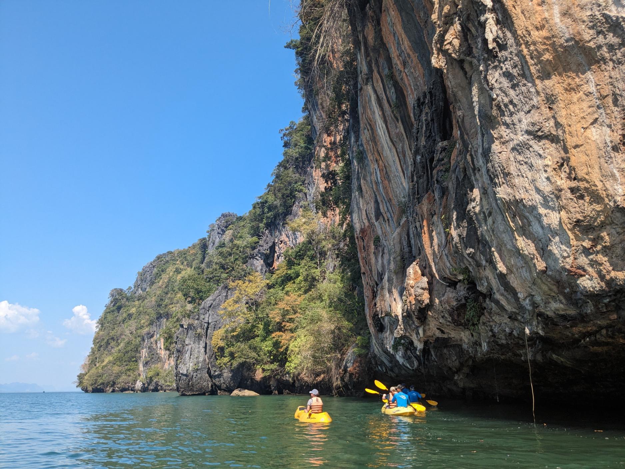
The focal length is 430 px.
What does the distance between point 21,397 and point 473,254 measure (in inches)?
3424

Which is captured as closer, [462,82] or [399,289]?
[462,82]

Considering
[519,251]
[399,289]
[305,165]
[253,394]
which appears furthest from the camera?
[305,165]

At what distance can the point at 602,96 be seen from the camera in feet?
24.1

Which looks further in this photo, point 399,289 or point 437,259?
point 399,289

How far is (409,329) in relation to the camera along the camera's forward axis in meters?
15.8

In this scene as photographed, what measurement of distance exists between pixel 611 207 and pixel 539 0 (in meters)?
3.93

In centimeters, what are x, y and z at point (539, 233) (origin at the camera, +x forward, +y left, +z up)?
(829, -434, 1)

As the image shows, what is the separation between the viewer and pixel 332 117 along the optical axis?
27922 mm

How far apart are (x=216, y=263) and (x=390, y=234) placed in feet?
129

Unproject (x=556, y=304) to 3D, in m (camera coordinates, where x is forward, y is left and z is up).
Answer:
(8.83, -4.97, -1.43)

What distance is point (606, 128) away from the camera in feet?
24.0

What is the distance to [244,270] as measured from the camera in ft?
163

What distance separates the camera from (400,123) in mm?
16031

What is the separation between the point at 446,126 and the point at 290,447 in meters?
9.79

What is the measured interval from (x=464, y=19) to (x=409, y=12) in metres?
4.93

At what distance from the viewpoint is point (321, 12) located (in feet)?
66.4

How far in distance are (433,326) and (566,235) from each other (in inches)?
282

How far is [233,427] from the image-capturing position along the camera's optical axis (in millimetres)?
14008

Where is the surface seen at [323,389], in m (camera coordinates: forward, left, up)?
(29.66, -0.74, -10.56)

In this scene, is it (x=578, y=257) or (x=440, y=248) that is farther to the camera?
(x=440, y=248)

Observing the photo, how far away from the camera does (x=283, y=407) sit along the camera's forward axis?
20797 millimetres

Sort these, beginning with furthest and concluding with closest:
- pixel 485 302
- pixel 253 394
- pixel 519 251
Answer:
pixel 253 394 → pixel 485 302 → pixel 519 251
